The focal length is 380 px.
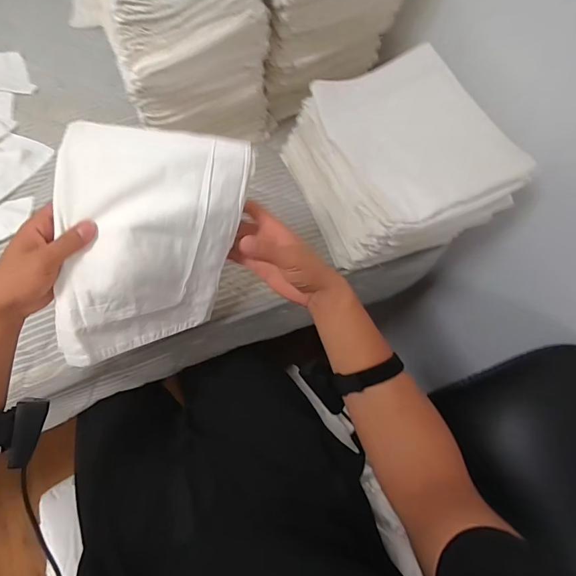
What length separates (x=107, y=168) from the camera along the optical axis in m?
0.374

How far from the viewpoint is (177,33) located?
0.500m

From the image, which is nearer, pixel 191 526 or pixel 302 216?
pixel 191 526

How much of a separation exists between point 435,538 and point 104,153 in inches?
19.11

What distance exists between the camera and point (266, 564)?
44.5 centimetres

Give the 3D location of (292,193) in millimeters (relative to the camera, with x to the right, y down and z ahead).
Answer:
(3, -167, 691)

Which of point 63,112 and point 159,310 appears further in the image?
point 63,112

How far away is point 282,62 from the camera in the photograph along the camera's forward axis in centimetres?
62.4

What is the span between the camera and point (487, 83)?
721 millimetres

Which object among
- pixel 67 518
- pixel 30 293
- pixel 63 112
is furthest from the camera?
pixel 63 112

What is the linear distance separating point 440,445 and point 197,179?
0.371 m

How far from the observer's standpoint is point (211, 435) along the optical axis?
565 mm

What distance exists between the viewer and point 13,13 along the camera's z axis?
0.841 meters

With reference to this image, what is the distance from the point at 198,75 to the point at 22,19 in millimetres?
639

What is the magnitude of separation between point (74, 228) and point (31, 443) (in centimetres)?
23.8

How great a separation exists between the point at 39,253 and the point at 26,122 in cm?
56.0

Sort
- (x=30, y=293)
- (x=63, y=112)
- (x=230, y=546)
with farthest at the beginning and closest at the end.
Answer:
(x=63, y=112)
(x=230, y=546)
(x=30, y=293)

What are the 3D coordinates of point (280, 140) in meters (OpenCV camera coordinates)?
(-0.020, -0.282, 0.744)

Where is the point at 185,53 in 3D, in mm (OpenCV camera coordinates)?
(-141, -318, 514)

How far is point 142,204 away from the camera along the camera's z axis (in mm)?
390

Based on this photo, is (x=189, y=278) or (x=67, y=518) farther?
(x=67, y=518)

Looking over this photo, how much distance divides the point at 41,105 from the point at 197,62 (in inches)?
17.40

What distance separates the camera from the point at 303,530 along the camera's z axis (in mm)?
458
